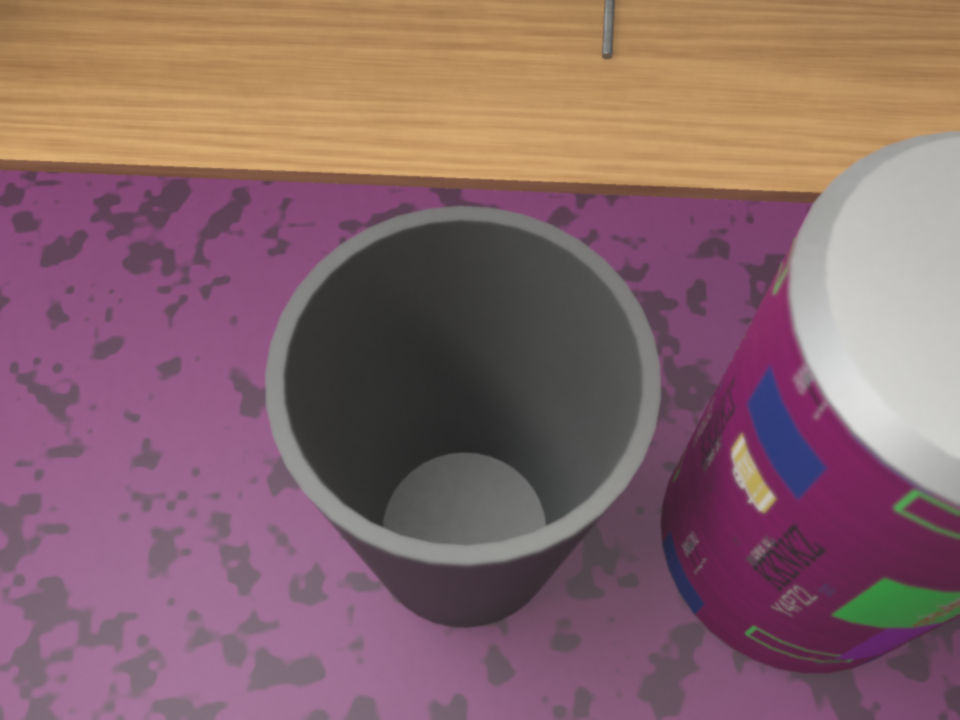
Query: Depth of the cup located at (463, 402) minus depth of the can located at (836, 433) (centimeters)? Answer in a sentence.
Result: How much farther the cup located at (463, 402) is than the can located at (836, 433) from the camera: 9.4 cm.
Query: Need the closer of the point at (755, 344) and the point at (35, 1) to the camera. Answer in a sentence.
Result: Of the point at (755, 344) and the point at (35, 1), the camera is closer to the point at (755, 344).
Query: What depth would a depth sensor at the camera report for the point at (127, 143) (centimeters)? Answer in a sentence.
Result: The estimated depth of the point at (127, 143) from the camera is 30.3 cm.
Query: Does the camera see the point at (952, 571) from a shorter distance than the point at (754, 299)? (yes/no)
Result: Yes.
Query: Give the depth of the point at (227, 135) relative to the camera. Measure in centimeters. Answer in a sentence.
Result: The image puts the point at (227, 135) at a depth of 30.4 cm.
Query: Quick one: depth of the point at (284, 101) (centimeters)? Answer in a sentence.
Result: Relative to the camera, the point at (284, 101) sits at a depth of 31.0 cm.
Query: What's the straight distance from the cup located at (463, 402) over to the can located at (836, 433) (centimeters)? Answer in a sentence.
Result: A string stretched from the cup located at (463, 402) to the can located at (836, 433) would measure 10.8 cm.
